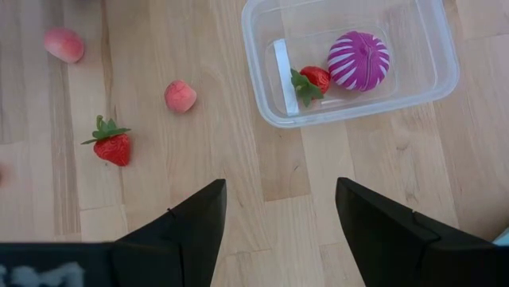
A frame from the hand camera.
### In image pixels, stepping by dx = x of the purple striped fruit at x=359, y=59 minus x of the small pink fruit at x=64, y=45 moves you which way, left or right?
right

### Turn the image a quarter turn counterclockwise. Which of the small strawberry at x=112, y=147 or the small pink fruit at x=64, y=45 would then be further right?
the small strawberry

### Someone named the side of the small strawberry at x=112, y=147 that the purple striped fruit at x=359, y=59 is on and got it right. Which side did they name, left or right?
right

